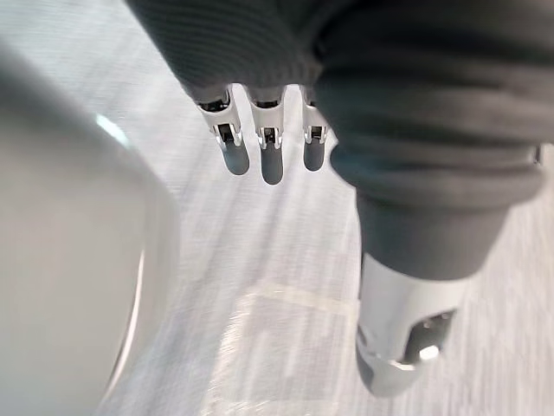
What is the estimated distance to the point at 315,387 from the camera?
2.288 feet

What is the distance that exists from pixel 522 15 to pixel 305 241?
2.273 feet

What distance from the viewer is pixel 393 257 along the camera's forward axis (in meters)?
0.057

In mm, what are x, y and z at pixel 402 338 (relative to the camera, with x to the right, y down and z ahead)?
(30, 31, 67)

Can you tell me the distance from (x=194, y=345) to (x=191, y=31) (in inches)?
23.14

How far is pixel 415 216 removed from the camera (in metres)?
0.050

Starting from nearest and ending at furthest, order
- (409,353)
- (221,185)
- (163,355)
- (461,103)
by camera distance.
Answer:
(461,103), (409,353), (163,355), (221,185)

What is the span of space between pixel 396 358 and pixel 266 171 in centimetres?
14.5

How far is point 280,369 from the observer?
2.099 feet

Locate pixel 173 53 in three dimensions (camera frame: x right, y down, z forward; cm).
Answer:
(-2.4, -3.5, 5.7)

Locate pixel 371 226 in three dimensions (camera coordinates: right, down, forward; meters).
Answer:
(0.019, 0.002, 0.057)

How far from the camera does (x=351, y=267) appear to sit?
826mm

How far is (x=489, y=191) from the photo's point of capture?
0.046 meters

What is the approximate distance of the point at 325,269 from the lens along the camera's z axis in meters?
0.758

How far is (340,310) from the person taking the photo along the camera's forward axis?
781mm

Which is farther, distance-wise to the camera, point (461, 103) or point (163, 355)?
point (163, 355)

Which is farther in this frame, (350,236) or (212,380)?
(350,236)

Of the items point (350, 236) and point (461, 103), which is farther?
point (350, 236)

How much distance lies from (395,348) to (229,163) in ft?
0.494

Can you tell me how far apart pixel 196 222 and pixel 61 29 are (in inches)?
16.33

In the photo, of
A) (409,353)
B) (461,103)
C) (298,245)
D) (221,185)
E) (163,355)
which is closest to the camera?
(461,103)

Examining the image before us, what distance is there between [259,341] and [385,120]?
2.148 ft

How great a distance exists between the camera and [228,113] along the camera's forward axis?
0.106m
